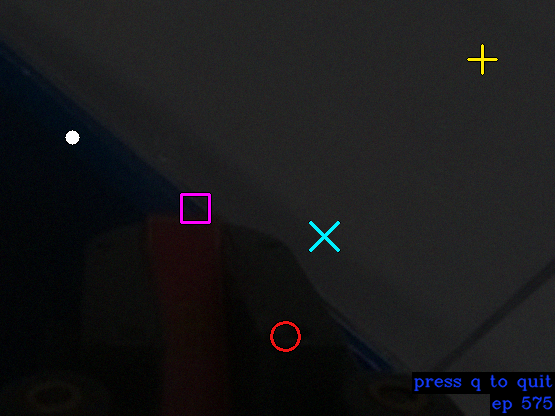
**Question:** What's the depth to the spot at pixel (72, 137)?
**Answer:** It's 14.5 cm away.

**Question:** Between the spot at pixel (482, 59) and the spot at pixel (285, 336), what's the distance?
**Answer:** 13.1 cm or so.

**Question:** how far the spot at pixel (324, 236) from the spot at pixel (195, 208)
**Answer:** Straight line: 3.5 cm.

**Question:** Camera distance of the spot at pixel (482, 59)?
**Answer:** It's about 19.0 cm away.

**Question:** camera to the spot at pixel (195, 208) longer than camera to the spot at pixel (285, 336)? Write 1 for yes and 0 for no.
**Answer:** 1

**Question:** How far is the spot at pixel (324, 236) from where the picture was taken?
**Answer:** About 16.2 cm.

